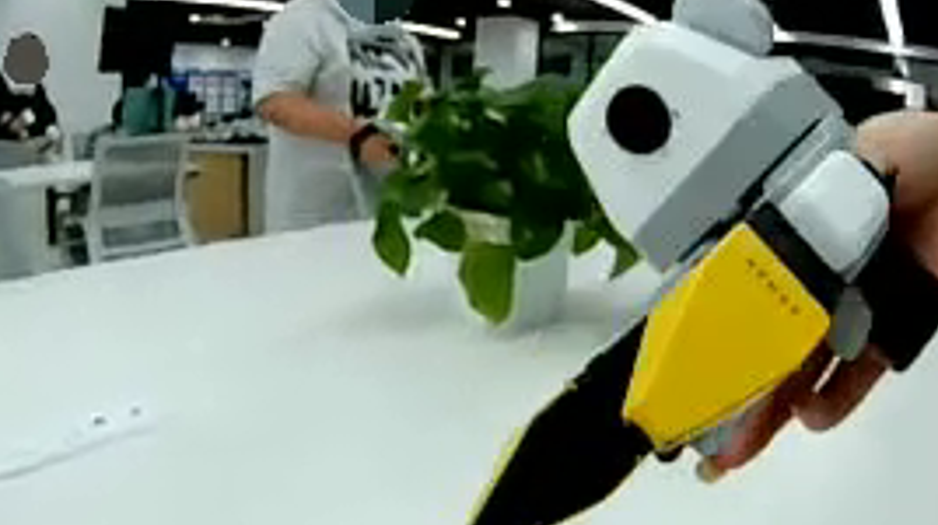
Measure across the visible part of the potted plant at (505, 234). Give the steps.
Real size ≈ 25.9 cm
Edge pixels: (502, 323), (512, 88)
Apparent size = √((512 - 502)² + (323 - 88)²) = 235 px
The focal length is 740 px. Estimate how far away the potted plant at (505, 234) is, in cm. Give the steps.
Distance from the camera = focal length × real size / apparent size = 740 × 25.9 / 235 = 81.6 cm
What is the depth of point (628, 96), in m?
0.222
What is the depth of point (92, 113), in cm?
485.9
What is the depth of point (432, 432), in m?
0.568
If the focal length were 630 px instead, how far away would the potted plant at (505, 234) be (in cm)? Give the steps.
Distance from the camera = focal length × real size / apparent size = 630 × 25.9 / 235 = 69.4 cm
